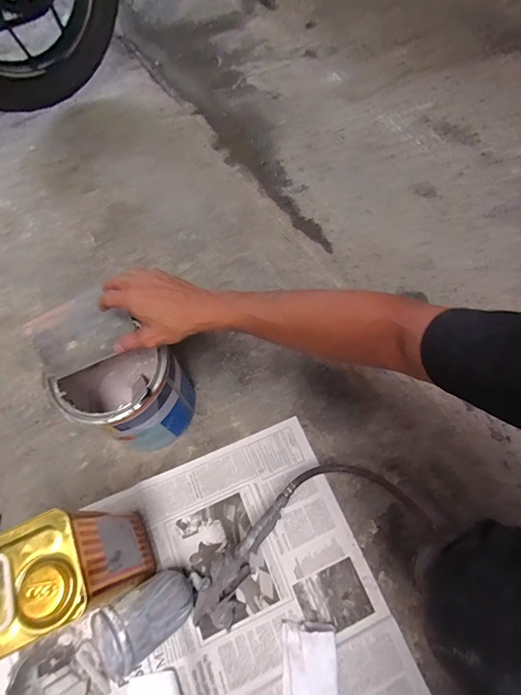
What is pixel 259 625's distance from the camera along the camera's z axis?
1.785ft

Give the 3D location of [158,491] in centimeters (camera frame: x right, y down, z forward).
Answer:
(-17.0, 23.9, 61.4)

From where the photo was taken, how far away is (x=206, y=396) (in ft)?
2.26

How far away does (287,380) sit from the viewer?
2.275 ft

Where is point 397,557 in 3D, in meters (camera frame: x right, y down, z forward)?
(0.213, 0.325, 0.572)

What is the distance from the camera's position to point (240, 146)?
1041 mm

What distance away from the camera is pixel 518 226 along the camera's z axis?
854 mm

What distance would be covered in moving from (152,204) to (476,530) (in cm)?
88.9

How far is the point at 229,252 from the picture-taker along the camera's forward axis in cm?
82.9

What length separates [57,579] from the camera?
353mm

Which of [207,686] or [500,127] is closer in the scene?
[207,686]

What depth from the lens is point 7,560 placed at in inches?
14.33

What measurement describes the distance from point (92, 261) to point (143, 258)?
0.12 meters

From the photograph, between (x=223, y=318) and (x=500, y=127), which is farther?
(x=500, y=127)

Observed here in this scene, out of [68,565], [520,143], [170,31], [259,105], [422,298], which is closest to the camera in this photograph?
[68,565]

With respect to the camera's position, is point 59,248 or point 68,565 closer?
point 68,565

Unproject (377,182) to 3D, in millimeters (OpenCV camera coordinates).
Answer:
(297, -418, 935)

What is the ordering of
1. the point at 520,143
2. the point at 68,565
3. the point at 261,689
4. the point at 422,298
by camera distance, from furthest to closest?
the point at 520,143 > the point at 422,298 > the point at 261,689 > the point at 68,565

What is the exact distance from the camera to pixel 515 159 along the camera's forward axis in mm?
938

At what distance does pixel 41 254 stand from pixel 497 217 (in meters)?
1.06

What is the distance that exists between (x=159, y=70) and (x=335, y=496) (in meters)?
1.35

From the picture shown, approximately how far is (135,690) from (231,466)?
1.061 ft

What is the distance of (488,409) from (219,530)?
46.4 cm
